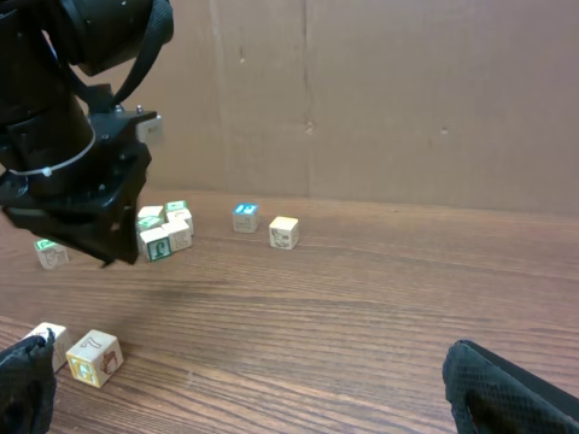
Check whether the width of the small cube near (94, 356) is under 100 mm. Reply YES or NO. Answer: YES
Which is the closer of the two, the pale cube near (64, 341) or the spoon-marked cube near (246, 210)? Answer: pale cube
